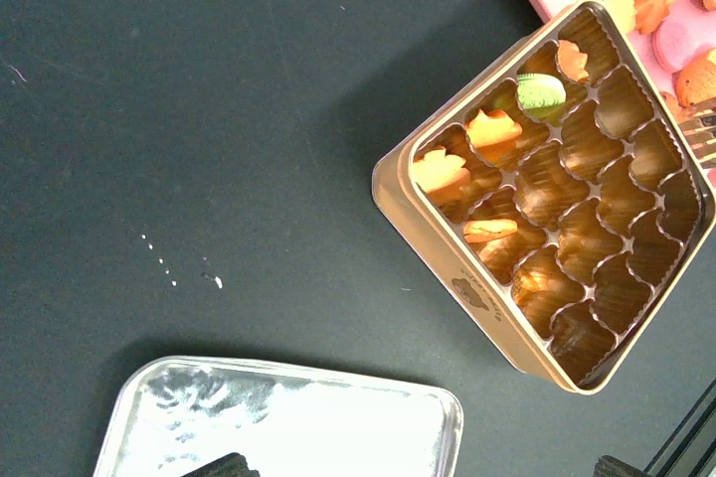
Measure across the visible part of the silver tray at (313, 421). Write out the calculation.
Physical span ≈ 18.6 cm
Edge pixels: (111, 416), (462, 416)
Span in the image = 462 - 111 = 351 px
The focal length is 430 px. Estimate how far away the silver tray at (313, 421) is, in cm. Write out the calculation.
Distance from the camera = focal length × physical span / span in the image = 430 × 18.6 / 351 = 22.8 cm
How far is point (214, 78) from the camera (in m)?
0.224
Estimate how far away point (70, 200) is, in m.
0.198
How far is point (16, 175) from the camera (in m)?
0.191
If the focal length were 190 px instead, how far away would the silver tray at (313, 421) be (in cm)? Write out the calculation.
Distance from the camera = focal length × physical span / span in the image = 190 × 18.6 / 351 = 10.1 cm
